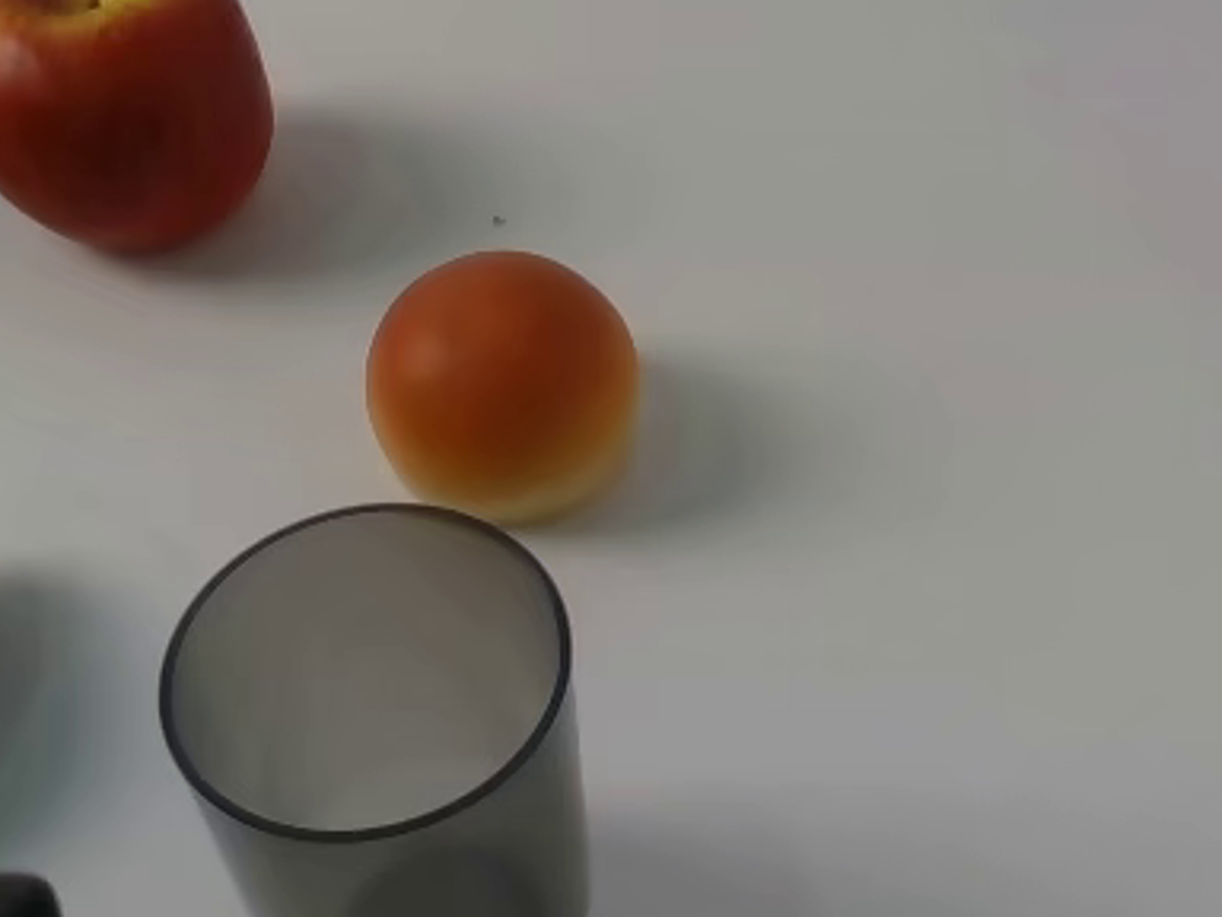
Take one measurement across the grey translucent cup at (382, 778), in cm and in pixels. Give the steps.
True size ~ 6.4 cm
Edges: (196, 795), (576, 762)
Size in pixels = sqrt((576 - 196)**2 + (795 - 762)**2) = 381 px
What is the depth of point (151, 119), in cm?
48.0
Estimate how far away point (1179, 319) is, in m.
0.513
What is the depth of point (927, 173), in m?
0.547
